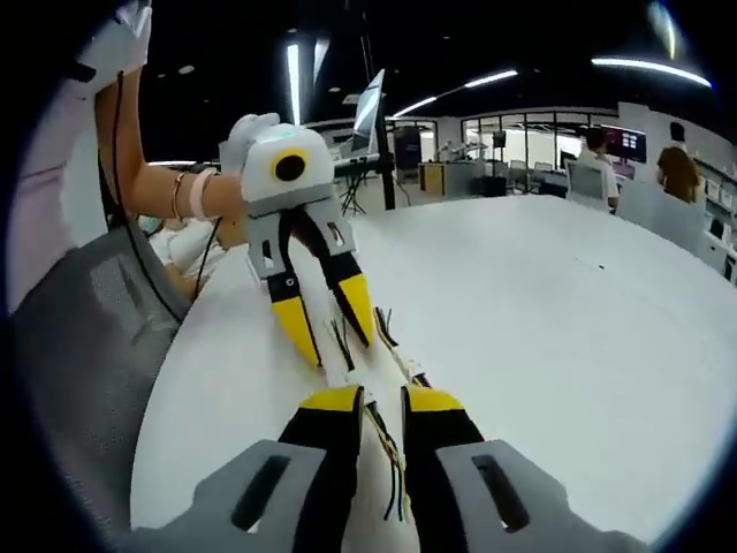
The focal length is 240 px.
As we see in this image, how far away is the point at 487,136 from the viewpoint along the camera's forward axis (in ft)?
16.26

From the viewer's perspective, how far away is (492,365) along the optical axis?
0.519ft

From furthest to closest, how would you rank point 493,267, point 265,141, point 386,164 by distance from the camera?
point 386,164 > point 493,267 > point 265,141

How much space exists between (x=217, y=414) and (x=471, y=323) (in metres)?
0.23

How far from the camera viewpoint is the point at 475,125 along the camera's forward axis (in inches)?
202.83

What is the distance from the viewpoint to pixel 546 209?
58.2cm

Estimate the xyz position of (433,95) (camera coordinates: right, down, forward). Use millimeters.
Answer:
(1355, -4367, 4396)

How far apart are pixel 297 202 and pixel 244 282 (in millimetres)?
216

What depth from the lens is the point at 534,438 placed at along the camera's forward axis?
9.9 centimetres

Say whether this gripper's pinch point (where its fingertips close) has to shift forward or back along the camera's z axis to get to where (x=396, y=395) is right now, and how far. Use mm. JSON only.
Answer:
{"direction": "forward", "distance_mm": 22}

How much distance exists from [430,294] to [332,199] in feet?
0.46

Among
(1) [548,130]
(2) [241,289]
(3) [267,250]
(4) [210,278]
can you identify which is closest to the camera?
(3) [267,250]

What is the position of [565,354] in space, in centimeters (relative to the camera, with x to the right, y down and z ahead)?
(15.5, 6.0, 14.8)

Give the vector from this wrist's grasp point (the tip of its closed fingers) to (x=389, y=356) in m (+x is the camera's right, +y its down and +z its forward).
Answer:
(0.000, 0.004, 0.056)

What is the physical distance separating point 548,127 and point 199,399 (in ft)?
19.81

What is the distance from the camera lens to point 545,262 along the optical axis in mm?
289

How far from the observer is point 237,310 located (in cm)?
26.7

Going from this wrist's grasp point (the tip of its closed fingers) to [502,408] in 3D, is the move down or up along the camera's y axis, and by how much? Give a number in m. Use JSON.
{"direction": "down", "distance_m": 0.026}

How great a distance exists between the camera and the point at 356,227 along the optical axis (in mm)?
524

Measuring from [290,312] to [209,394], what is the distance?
0.11m

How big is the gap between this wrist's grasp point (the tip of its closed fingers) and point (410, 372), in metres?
0.04

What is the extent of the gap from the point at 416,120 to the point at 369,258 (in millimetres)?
6662

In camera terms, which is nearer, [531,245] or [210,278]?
[531,245]

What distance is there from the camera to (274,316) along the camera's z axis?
0.25 m

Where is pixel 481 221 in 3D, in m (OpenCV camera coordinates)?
(0.229, -0.127, 0.481)

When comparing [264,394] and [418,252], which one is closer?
[264,394]

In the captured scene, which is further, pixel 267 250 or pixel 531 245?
pixel 531 245
